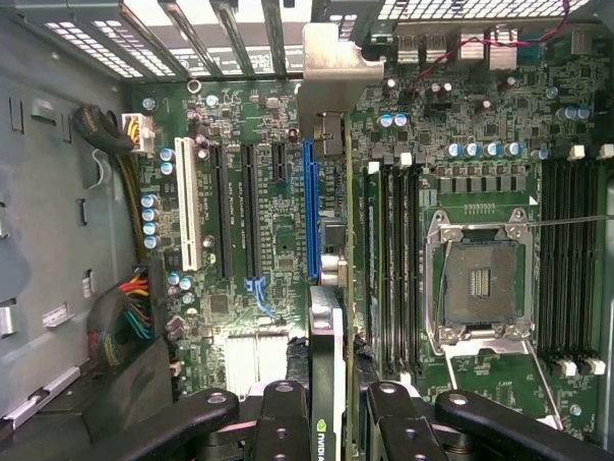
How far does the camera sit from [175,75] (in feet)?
0.830

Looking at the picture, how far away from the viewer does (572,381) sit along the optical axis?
0.947 feet

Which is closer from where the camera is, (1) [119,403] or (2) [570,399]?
(1) [119,403]

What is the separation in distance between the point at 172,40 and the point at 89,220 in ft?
0.347

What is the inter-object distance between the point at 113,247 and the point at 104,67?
10.5 cm

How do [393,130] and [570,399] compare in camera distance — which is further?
[570,399]

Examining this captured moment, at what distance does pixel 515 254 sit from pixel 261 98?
205 millimetres

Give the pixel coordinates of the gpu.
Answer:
(326,351)

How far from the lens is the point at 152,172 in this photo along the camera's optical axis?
0.877 feet

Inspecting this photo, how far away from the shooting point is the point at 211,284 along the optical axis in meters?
0.276

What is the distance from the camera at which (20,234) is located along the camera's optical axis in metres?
0.166

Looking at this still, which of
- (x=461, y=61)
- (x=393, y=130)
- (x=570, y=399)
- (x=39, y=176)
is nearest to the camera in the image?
(x=39, y=176)

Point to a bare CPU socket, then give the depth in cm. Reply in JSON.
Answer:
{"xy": [479, 280], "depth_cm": 27.8}

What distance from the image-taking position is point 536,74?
268 millimetres

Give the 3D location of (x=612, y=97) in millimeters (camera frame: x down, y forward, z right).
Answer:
(-90, 266, 205)

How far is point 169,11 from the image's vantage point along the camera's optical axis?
165 mm

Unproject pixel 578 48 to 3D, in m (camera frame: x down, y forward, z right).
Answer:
(-0.112, 0.243, 0.167)

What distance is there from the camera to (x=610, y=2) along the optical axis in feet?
0.686

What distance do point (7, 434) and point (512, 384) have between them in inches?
11.81
